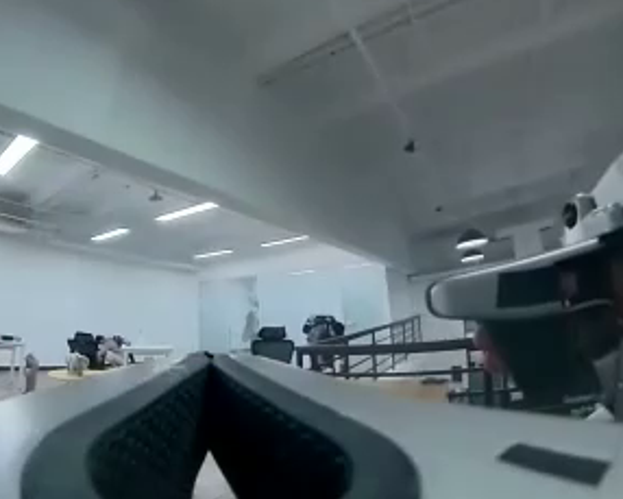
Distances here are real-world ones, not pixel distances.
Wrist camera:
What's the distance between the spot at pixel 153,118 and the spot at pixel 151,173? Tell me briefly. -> The distance is about 0.34 meters.
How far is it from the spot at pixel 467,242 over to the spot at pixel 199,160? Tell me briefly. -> The distance is about 5.06 meters.
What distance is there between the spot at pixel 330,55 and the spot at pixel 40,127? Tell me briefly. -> Roughly 2.47 meters in a straight line.
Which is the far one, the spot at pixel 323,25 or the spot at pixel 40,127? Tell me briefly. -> Probably the spot at pixel 323,25.
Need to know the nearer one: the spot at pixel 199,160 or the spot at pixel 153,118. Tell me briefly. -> The spot at pixel 153,118 is closest.
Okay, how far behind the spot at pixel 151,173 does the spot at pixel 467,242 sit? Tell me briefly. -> Estimated 4.01 meters.
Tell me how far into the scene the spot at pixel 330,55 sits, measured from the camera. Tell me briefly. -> Approximately 2.70 meters.
